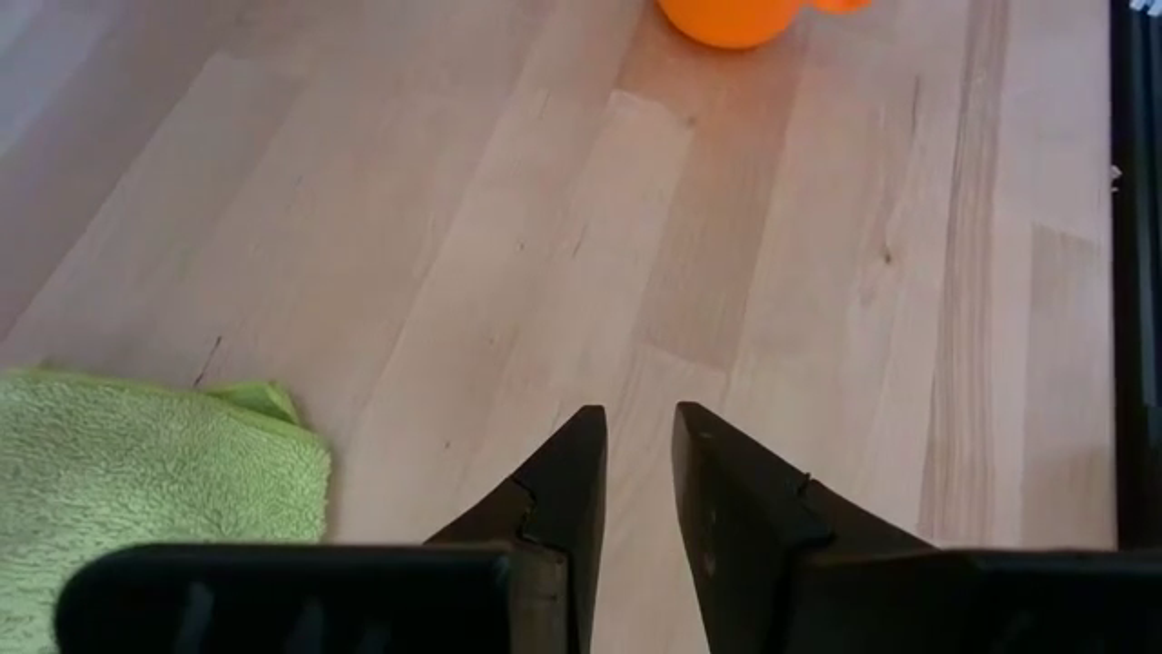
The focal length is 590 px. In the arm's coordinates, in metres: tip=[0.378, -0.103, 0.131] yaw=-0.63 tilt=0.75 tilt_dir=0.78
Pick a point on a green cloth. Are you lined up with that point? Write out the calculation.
Green cloth: pixel (142, 464)
Going straight down, the gripper lands at: (562, 511)
Gap right in the picture: about -0.142 m
Gap up in the picture: about 0.009 m
Picture right, in the arm's axes = (cos(yaw), sin(yaw)) = (cos(-0.63), sin(-0.63)) = (0.808, -0.589)
Picture up, in the arm's axes = (-sin(yaw), cos(yaw)) = (0.589, 0.808)
Move = gap right * picture right + gap up * picture up = -0.142 * (0.808, -0.589) + 0.009 * (0.589, 0.808) = (-0.109, 0.091) m
Target = tip + move = (0.378, -0.103) + (-0.109, 0.091) = (0.269, -0.012) m
Length of the move = sqrt((-0.109)^2 + 0.091^2) = 0.142 m
Lined up (within 0.02 m)? 0.142 >= 0.02, so no
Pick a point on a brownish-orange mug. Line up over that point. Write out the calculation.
Brownish-orange mug: pixel (732, 28)
Going straight down, the gripper lands at: (562, 511)
Gap right in the picture: about 0.082 m
Gap up in the picture: about 0.243 m
Picture right, in the arm's axes = (cos(yaw), sin(yaw)) = (cos(-0.63), sin(-0.63)) = (0.808, -0.589)
Picture up, in the arm's axes = (-sin(yaw), cos(yaw)) = (0.589, 0.808)
Move = gap right * picture right + gap up * picture up = 0.082 * (0.808, -0.589) + 0.243 * (0.589, 0.808) = (0.209, 0.148) m
Target = tip + move = (0.378, -0.103) + (0.209, 0.148) = (0.587, 0.045) m
Length of the move = sqrt(0.209^2 + 0.148^2) = 0.256 m
Already lined up (within 0.02 m)? 0.256 >= 0.02, so no
